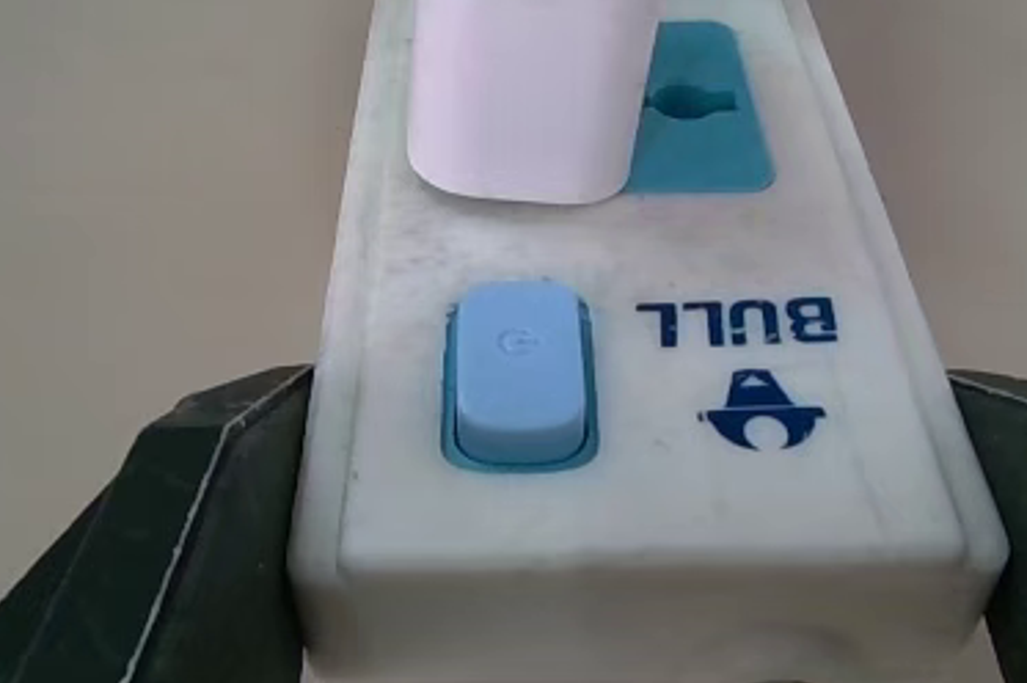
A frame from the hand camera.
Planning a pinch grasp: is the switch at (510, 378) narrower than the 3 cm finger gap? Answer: yes
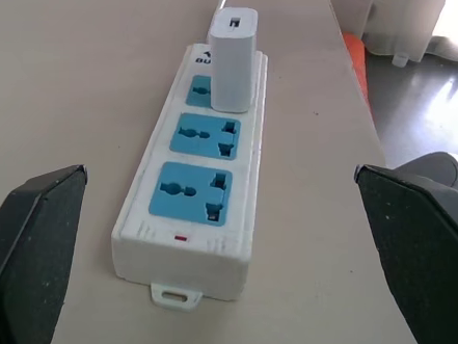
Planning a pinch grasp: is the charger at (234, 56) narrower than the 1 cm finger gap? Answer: no
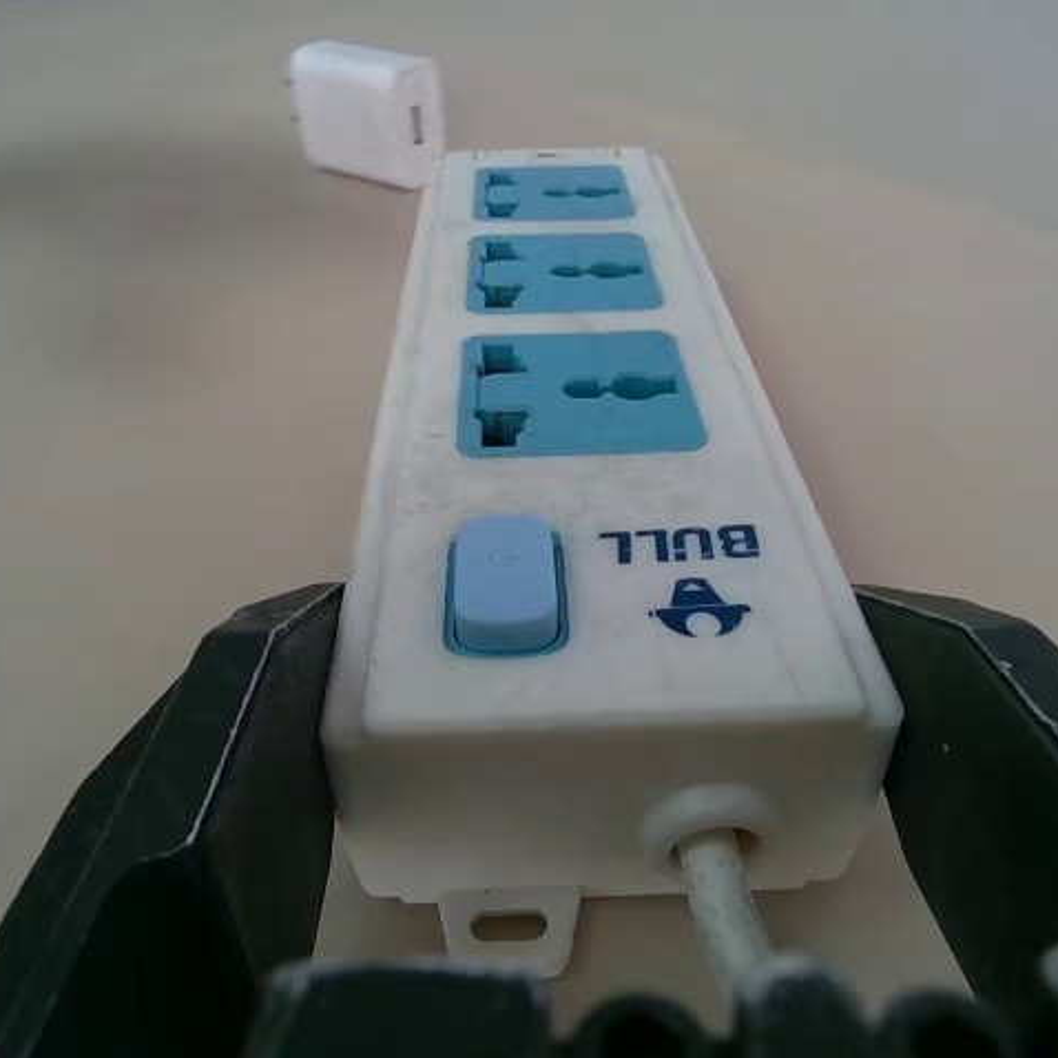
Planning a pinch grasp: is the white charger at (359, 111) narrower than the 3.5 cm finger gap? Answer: no
